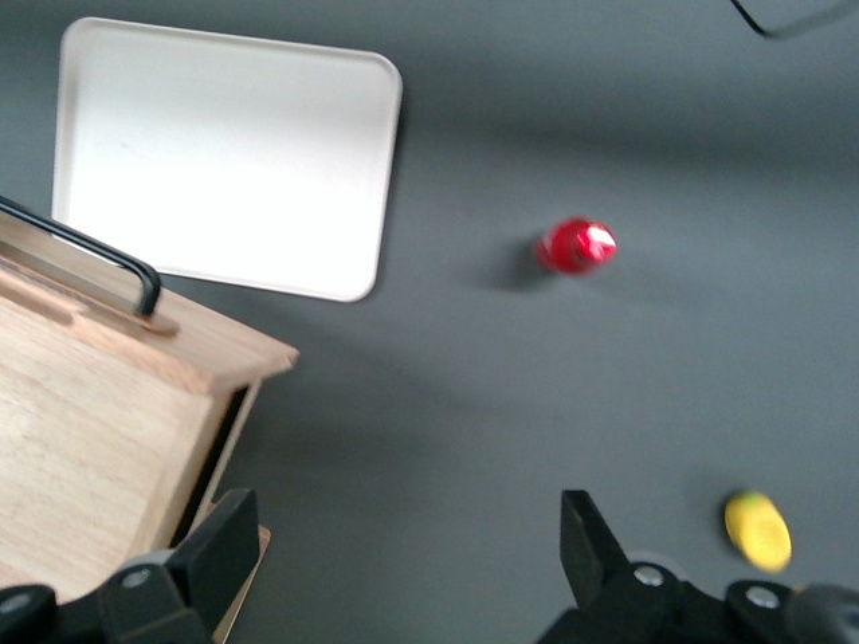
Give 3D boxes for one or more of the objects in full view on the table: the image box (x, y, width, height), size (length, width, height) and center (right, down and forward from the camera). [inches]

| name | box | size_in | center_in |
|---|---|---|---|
| red ball | [534, 217, 83, 57] | [1.7, 1.7, 7.6] | [4.8, -2.7, 19.0] |

